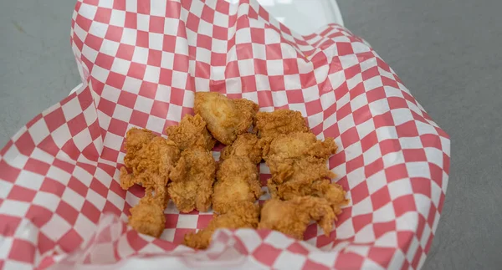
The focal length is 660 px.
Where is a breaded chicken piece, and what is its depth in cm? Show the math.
Pixel: (296, 216)
Edge pixels: (260, 217), (334, 214)
Size in the image = sqrt((334 - 260)**2 + (217 - 214)**2) = 74 px
True size ~ 4.9 cm
Distance = focal length * true size / size in the image = 660 * 4.9 / 74 = 43.7 cm
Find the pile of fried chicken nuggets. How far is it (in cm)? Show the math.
Pixel: (233, 170)
Edge pixels: (122, 167), (333, 175)
Size in the image = sqrt((333 - 122)**2 + (175 - 167)**2) = 211 px
True size ~ 15.2 cm
Distance = focal length * true size / size in the image = 660 * 15.2 / 211 = 47.5 cm
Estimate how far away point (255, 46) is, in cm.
53.9
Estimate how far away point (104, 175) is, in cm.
46.6
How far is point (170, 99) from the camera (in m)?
0.52
